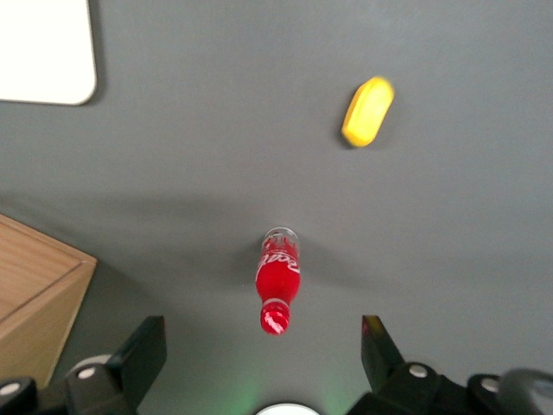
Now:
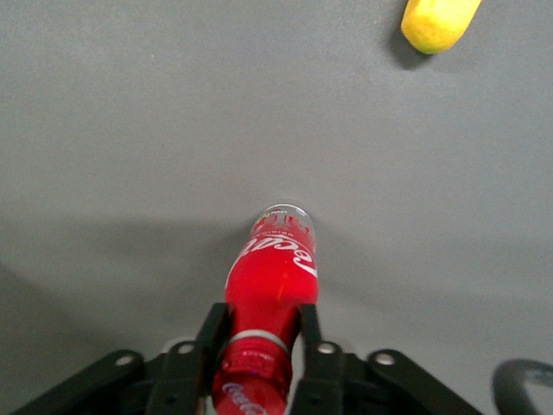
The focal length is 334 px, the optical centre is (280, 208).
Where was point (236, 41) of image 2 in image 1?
[248, 138]
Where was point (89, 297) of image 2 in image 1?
[165, 283]
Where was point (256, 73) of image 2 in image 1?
[260, 155]
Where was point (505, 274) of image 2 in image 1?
[414, 263]
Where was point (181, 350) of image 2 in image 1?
on the gripper
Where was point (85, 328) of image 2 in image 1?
[163, 301]
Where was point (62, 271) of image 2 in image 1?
[149, 268]
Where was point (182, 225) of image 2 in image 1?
[220, 240]
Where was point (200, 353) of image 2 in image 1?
on the gripper
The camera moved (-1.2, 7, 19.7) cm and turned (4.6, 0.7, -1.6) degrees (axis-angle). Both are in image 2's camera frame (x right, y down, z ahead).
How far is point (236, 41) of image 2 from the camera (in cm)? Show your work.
In image 1: (248, 138)
Lens distortion: small
Without the rotation = (248, 138) rotated by (-4.6, -0.7, 1.6) degrees = (246, 165)
Parallax in y = 165 - 41 = 124 px
Pixels from centre = 165 - 208 = -43 px
Depth = (focal length * move down - pixels from centre * move ahead) / parallax = (334 * 7 - (-43) * 19.7) / 124 = (2338 - (-847.1)) / 124 = 3185.1 / 124 = 25.7 cm
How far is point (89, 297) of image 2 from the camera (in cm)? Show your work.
In image 1: (165, 283)
Lens distortion: small
Without the rotation = (165, 283) rotated by (-4.6, -0.7, 1.6) degrees = (155, 309)
Parallax in x = 155 - 89 = 66 px
Pixels from centre = 155 - 280 = -125 px
Depth = (focal length * move right - pixels from centre * move ahead) / parallax = (334 * (-1.2) - (-125) * 19.7) / 66 = (-400.8 - (-2462.5)) / 66 = 2061.7 / 66 = 31.2 cm
